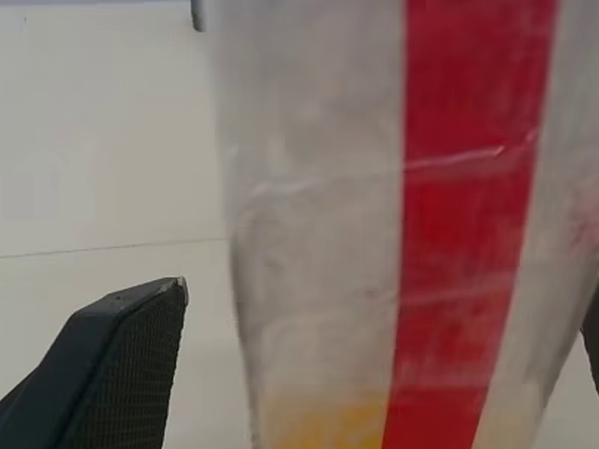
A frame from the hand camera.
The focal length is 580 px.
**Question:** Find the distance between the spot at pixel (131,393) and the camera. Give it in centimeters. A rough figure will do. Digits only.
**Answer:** 7

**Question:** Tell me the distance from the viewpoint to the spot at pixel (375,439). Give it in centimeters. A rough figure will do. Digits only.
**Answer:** 7

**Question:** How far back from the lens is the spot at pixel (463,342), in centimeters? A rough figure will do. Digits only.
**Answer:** 7

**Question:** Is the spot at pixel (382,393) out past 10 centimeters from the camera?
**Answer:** No

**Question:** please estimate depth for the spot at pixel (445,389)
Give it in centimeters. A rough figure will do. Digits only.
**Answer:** 7

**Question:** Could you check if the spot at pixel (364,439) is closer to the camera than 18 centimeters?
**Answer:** Yes

